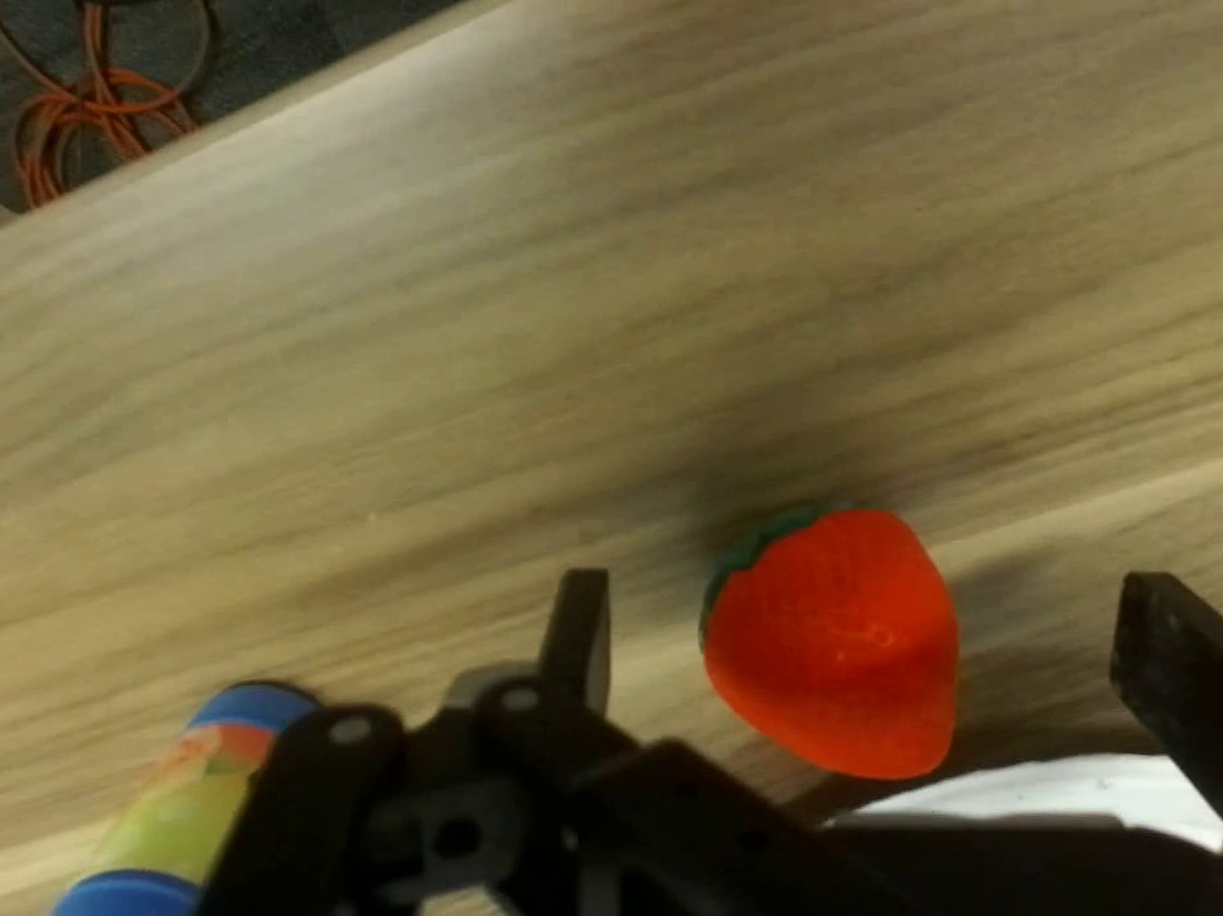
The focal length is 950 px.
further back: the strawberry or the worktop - the worktop
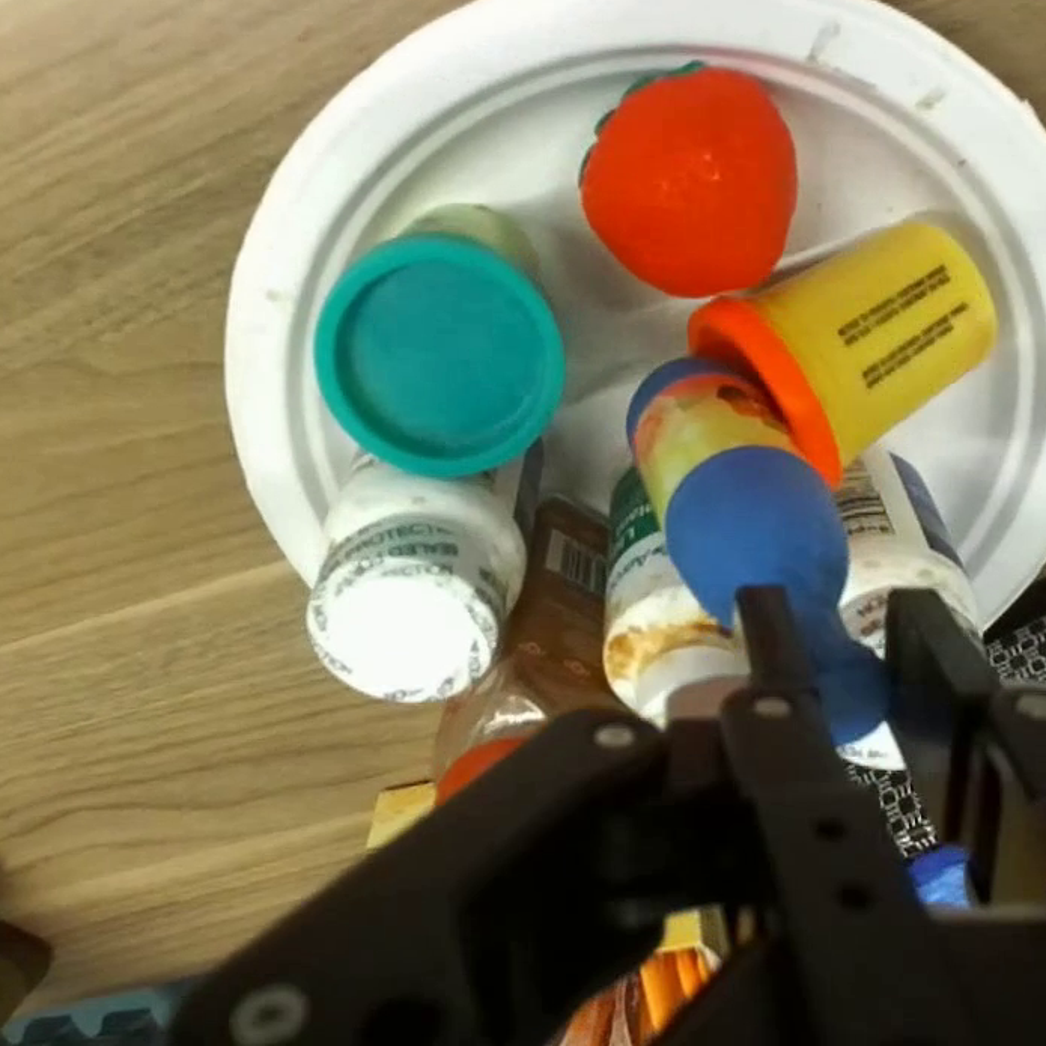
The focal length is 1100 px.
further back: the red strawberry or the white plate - the white plate
